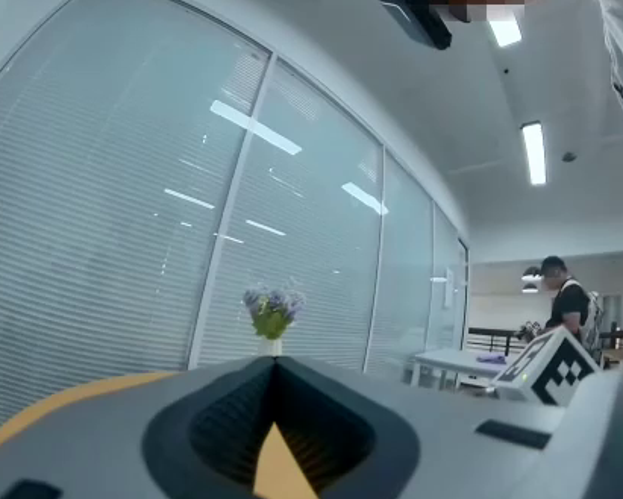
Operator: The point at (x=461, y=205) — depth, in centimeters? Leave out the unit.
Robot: 338.1
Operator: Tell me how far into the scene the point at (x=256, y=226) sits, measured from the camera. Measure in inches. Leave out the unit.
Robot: 36.1
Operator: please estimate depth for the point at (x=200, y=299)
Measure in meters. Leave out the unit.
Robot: 0.739
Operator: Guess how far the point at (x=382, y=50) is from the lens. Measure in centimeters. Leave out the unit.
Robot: 181.2
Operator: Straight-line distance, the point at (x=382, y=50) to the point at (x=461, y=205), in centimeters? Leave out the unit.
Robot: 257.7
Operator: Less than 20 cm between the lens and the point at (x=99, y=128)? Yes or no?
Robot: No
